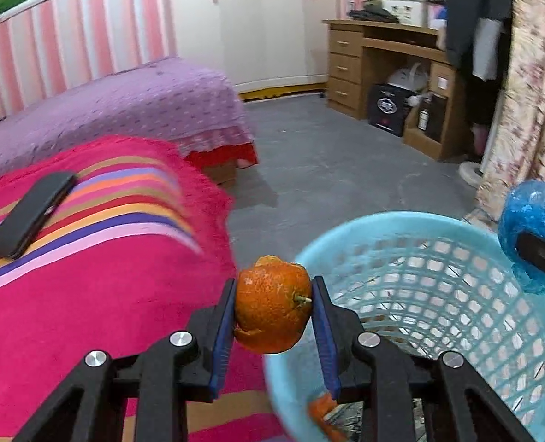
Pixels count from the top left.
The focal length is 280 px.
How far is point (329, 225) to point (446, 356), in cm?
98.1

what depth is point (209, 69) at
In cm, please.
109.5

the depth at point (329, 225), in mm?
1029

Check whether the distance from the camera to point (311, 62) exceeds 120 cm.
yes

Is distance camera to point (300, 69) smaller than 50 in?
no

